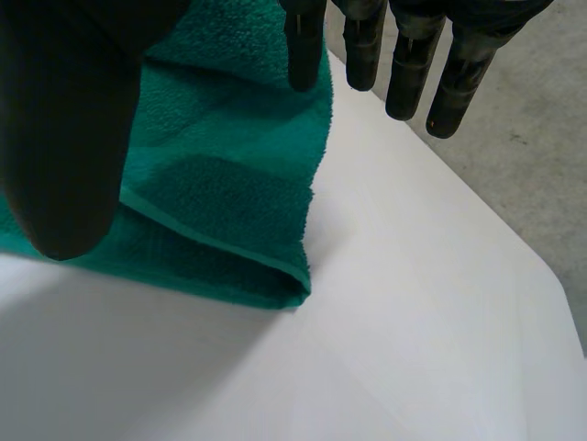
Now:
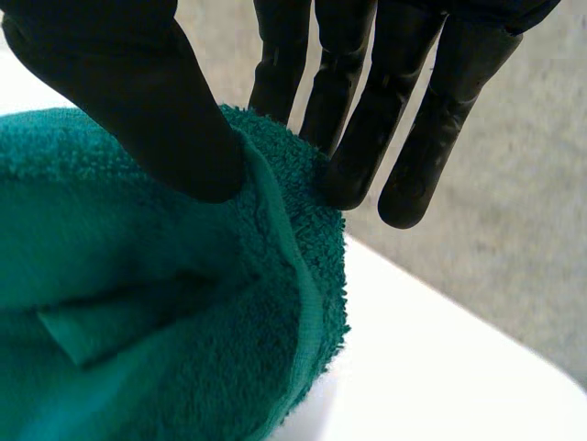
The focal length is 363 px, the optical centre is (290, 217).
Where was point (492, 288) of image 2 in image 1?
[511, 180]
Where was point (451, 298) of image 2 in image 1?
[468, 183]
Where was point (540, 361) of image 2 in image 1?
[530, 252]
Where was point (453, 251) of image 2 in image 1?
[485, 137]
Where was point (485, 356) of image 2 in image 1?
[487, 232]
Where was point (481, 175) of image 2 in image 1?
[544, 59]
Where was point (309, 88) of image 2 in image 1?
out of view
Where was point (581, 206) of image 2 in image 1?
out of view
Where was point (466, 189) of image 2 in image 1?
[521, 73]
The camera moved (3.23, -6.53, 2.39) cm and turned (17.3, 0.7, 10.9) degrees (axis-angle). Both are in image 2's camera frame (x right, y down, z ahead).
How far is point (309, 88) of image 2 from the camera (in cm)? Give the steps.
Match in image 1: out of view, so can't triangulate
Depth by eye ≈ 66.7 cm
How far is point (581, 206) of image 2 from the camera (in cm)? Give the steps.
Match in image 1: out of view, so can't triangulate
Depth by eye ≈ 53.4 cm
